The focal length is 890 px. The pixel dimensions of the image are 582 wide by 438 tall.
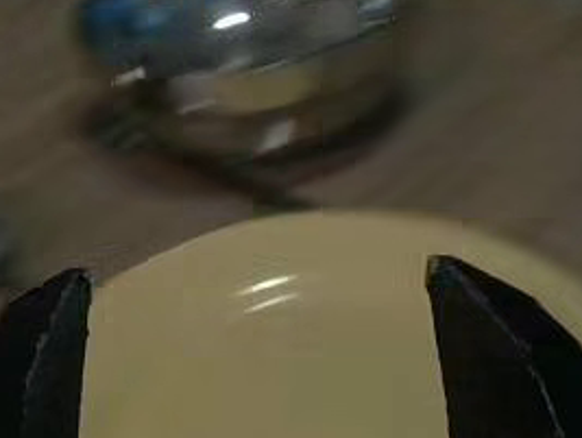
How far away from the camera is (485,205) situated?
389mm

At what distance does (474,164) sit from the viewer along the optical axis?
0.414 metres

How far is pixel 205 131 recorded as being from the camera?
1.313 ft

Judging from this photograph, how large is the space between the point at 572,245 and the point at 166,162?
0.195m

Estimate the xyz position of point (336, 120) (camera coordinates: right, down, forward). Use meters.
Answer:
(0.020, -0.046, 0.413)

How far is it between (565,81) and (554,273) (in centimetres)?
16.9

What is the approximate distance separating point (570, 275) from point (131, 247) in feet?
0.593

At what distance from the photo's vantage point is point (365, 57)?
399 millimetres

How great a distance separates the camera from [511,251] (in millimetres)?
338

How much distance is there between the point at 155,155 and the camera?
17.79 inches

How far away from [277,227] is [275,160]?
7.4cm

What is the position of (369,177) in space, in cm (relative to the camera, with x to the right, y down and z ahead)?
(3.5, -2.0, 41.5)

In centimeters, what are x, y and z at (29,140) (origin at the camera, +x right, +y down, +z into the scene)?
(-14.6, -4.4, 48.2)

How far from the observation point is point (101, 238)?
0.401 m

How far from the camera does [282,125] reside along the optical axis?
0.400m

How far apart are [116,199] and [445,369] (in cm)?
33.5

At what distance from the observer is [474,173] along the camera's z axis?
409 millimetres
